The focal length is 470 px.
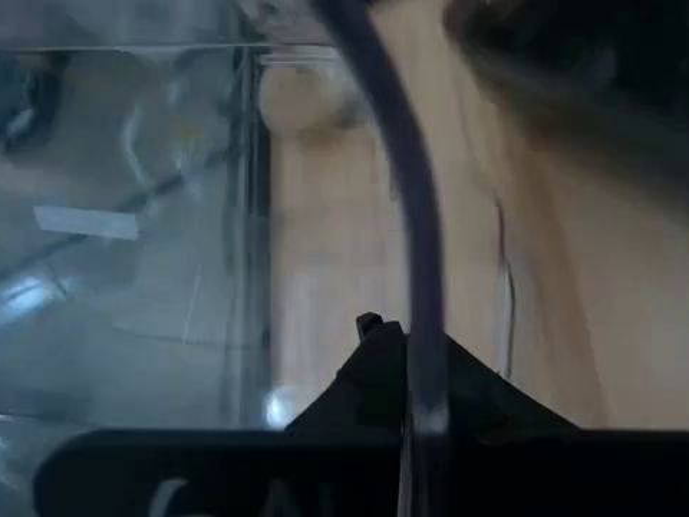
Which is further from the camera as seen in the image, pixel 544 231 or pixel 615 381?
pixel 544 231

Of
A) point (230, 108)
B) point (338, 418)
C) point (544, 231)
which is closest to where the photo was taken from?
point (338, 418)

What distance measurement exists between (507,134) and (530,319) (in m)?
0.142

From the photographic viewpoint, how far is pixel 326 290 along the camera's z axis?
0.417 m

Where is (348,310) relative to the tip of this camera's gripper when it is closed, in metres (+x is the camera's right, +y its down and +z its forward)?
(-0.012, 0.025, 0.289)

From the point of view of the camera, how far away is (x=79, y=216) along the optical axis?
1.658ft

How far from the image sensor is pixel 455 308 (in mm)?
338

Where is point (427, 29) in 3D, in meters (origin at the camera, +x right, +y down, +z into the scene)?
(0.076, -0.209, 0.421)

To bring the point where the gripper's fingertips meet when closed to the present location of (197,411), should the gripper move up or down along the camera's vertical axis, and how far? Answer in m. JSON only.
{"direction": "down", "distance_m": 0.116}

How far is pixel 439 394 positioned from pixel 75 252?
519 millimetres

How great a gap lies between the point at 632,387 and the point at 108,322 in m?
0.455

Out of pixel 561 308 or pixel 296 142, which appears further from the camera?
pixel 296 142

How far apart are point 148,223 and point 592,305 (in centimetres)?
41.9

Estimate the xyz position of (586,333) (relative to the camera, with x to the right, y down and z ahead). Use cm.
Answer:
(15.1, 4.7, 28.0)

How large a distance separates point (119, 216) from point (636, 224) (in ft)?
1.551

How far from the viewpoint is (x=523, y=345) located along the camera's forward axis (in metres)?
0.302

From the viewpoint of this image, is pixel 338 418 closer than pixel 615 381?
Yes

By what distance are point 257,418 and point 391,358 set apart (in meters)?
0.362

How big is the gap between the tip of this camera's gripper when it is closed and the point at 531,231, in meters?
0.241

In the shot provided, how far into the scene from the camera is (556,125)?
0.321m

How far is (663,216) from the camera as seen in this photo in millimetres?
270

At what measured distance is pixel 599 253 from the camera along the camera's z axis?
28.8cm

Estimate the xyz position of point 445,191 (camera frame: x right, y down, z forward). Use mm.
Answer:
(81, -53, 367)

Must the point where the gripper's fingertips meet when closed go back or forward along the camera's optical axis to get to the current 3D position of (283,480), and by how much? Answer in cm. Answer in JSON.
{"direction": "back", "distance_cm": 7.4}

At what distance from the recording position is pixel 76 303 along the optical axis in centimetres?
48.5

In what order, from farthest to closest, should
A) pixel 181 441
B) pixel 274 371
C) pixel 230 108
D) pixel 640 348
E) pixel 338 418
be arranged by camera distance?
1. pixel 230 108
2. pixel 274 371
3. pixel 640 348
4. pixel 338 418
5. pixel 181 441

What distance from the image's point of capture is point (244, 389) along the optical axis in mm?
422
